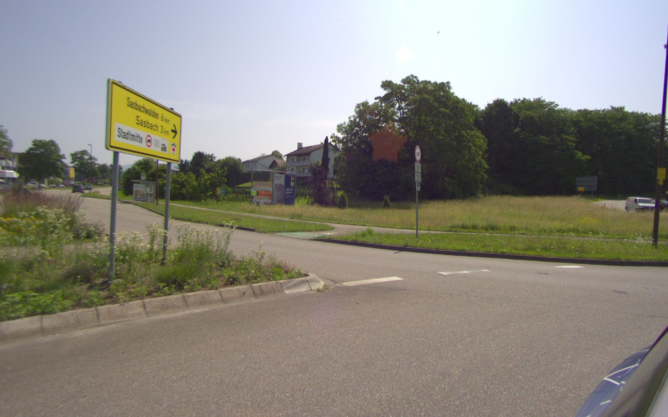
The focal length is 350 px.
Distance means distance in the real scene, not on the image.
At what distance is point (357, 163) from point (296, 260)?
159 feet

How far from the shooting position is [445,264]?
28.8ft

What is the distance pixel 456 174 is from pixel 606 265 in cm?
4727

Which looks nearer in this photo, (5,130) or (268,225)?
(268,225)

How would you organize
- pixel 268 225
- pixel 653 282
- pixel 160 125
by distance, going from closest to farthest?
pixel 160 125, pixel 653 282, pixel 268 225

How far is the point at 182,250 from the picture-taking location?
669 centimetres

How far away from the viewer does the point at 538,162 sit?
80212 mm

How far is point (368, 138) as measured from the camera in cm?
5644

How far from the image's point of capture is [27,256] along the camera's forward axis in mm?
6287

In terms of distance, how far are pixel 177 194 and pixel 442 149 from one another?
131 ft

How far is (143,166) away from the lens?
223 feet

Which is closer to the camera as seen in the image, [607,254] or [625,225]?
[607,254]

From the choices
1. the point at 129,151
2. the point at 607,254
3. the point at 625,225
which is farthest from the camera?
the point at 625,225

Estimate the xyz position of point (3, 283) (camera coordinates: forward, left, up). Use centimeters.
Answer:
(530, 498, -108)

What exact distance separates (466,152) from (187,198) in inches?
1721

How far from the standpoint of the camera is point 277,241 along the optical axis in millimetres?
11980

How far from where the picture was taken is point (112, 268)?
6.05 metres

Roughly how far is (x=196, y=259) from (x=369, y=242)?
6.65 metres

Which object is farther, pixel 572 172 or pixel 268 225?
pixel 572 172

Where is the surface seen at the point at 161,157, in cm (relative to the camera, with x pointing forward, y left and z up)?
(665, 325, 92)

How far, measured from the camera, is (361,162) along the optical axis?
57838 mm

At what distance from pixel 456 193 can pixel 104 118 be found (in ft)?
174

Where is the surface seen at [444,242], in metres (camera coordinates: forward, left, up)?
(13.17, -4.08, -1.19)
